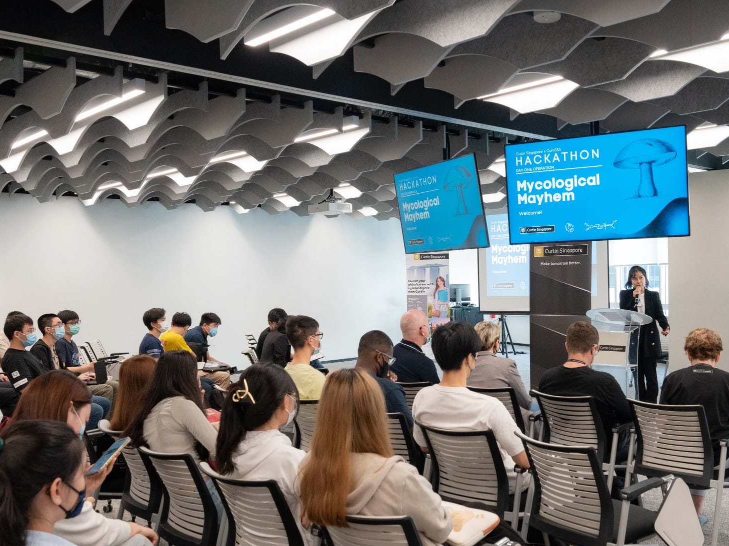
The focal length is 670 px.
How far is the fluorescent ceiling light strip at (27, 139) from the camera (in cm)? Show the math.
Opposite edges: (10, 149), (47, 132)
Real span ≈ 42.6 cm
Apparent span = √((47 - 10)² + (149 - 132)²) = 41 px
Depth = focal length × real span / apparent span = 670 × 42.6 / 41 = 696.1 cm
